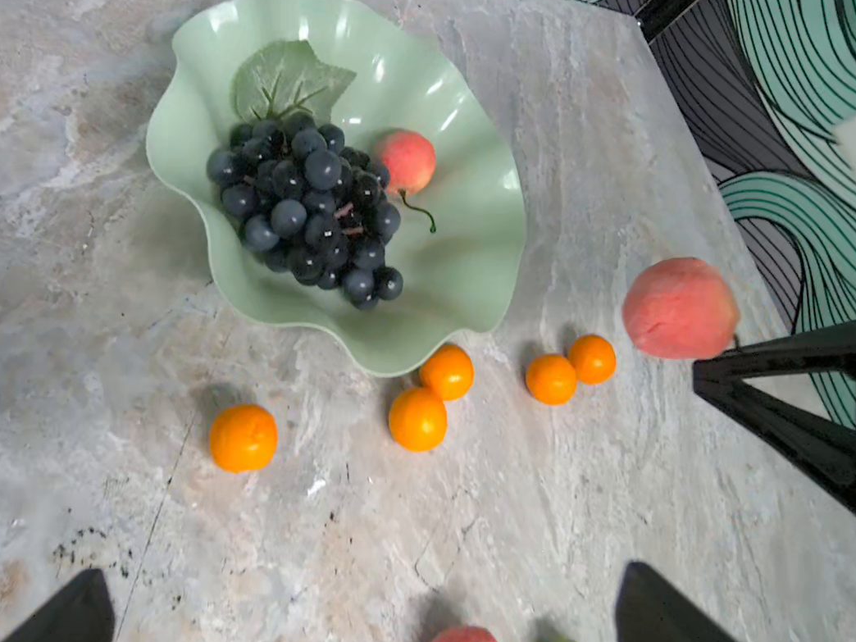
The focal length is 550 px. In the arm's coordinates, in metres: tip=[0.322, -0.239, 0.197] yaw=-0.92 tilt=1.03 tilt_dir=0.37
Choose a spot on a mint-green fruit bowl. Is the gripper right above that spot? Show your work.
Mint-green fruit bowl: at (477, 279)
Going straight down, the gripper lands at: (182, 597)
Gap right in the image: about 0.140 m
Gap up in the image: about 0.155 m
Image right, in the arm's axes = (cos(yaw), sin(yaw)) = (cos(-0.92), sin(-0.92)) = (0.606, -0.796)
Image up, in the arm's axes = (-sin(yaw), cos(yaw)) = (0.796, 0.606)
Move = gap right * image right + gap up * image up = 0.140 * (0.606, -0.796) + 0.155 * (0.796, 0.606) = (0.208, -0.018) m
Target = tip + move = (0.322, -0.239) + (0.208, -0.018) = (0.530, -0.257) m
Distance to move = sqrt(0.208^2 + (-0.018)^2) = 0.209 m
Lined up (within 0.02 m)? 0.209 >= 0.02, so no
